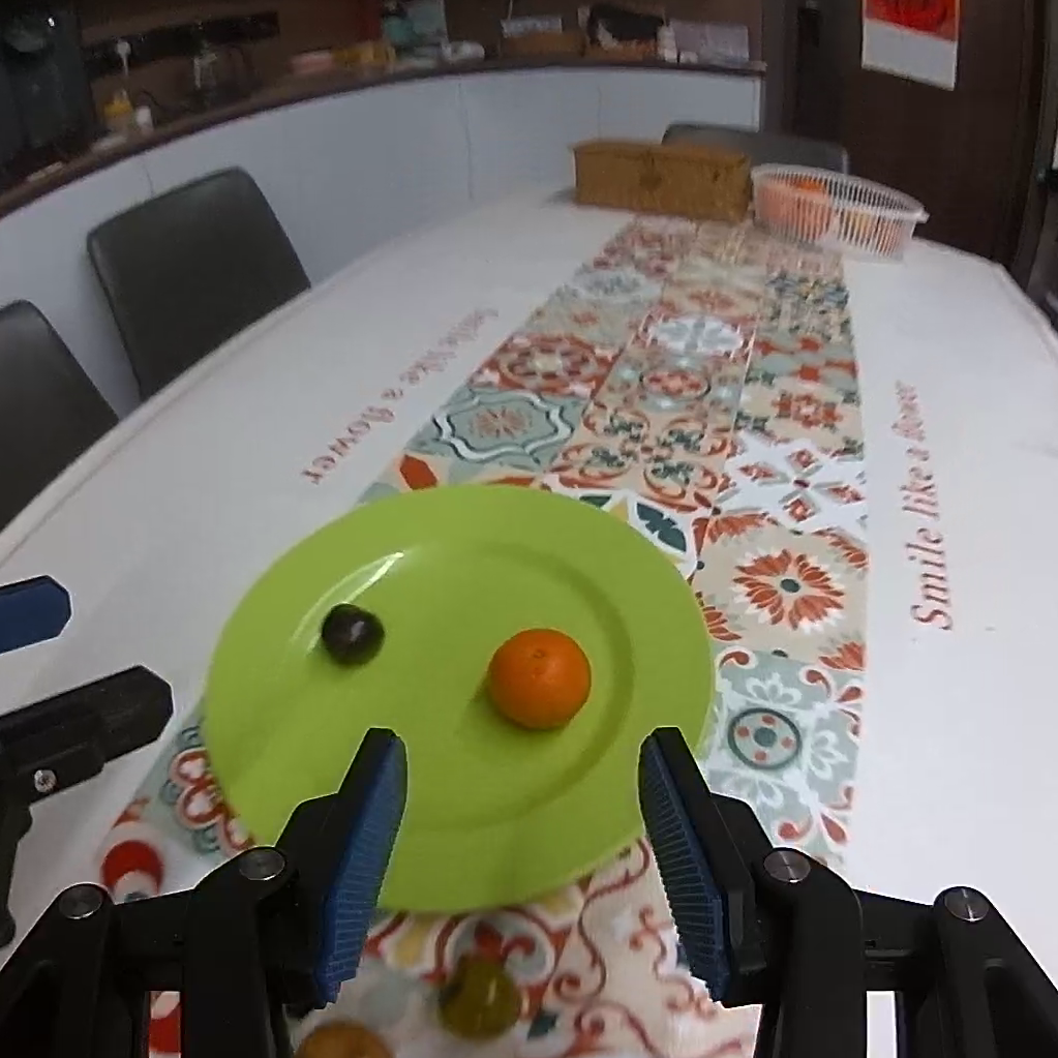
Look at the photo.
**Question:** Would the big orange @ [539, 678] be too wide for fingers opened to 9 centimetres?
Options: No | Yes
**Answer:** No

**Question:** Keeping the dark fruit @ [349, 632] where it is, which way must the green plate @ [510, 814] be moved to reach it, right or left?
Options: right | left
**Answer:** left

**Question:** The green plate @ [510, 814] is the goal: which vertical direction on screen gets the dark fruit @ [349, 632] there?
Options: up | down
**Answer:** down

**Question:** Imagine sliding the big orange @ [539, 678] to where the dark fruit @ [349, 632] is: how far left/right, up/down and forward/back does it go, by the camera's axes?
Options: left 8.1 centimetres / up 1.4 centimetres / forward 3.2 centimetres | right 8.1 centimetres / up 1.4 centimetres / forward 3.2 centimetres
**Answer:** left 8.1 centimetres / up 1.4 centimetres / forward 3.2 centimetres

